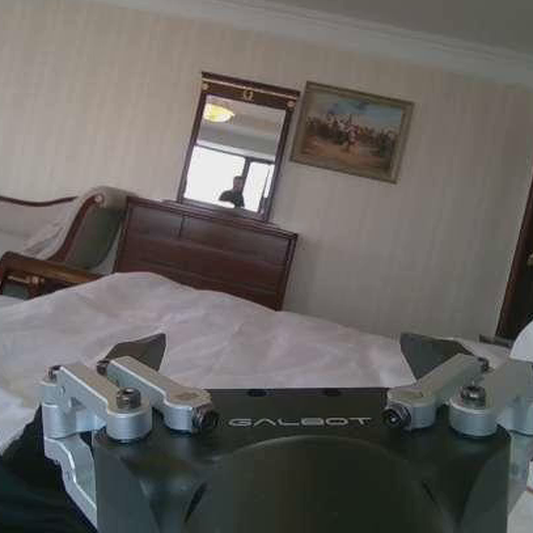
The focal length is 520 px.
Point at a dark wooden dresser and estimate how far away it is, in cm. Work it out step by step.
Pixel: (199, 248)
Endpoints: (123, 231), (288, 270)
Apparent size = sqrt((288 - 123)^2 + (270 - 231)^2) = 170 px
Actual size ≈ 108.3 cm
Distance = focal length * actual size / apparent size = 520 * 108.3 / 170 = 331.3 cm
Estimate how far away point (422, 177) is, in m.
3.616
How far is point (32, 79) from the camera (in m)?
3.775
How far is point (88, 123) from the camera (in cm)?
375.5
